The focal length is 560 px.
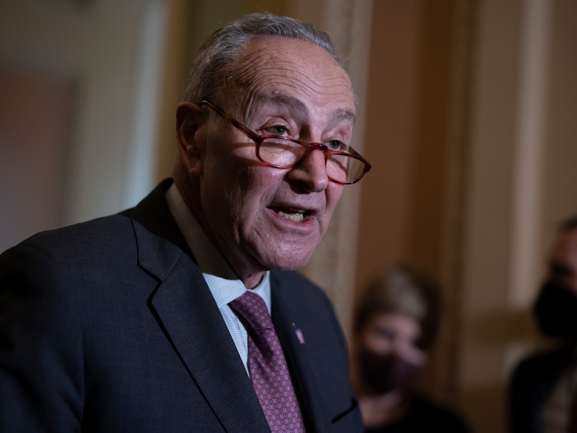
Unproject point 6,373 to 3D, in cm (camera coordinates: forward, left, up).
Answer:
(84, 42, -24)

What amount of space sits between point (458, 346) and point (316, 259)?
1.29 meters

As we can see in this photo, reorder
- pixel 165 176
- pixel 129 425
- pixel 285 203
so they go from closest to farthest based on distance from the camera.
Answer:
pixel 129 425, pixel 285 203, pixel 165 176

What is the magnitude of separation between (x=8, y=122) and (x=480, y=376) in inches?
120

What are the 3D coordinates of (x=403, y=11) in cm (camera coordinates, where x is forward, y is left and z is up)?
(343, -71, 126)

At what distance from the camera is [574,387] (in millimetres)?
2761

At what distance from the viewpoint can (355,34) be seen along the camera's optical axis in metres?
2.71

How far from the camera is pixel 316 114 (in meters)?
1.11

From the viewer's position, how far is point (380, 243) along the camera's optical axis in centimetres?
342

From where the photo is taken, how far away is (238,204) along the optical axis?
109 centimetres

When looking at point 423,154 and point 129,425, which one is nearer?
point 129,425

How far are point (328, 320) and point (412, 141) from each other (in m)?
2.20

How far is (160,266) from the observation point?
1.08 meters

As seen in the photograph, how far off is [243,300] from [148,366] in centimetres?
28

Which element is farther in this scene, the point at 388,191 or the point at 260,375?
the point at 388,191

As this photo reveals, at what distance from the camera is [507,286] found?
128 inches

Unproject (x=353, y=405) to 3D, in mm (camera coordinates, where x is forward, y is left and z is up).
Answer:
(1428, -167, -482)

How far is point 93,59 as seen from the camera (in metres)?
3.34

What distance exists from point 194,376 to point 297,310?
1.45 ft

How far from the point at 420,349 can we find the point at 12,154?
95.7 inches

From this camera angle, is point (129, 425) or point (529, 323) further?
point (529, 323)

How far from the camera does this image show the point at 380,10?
11.1 feet

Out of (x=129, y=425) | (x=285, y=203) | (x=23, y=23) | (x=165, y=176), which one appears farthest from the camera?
(x=23, y=23)
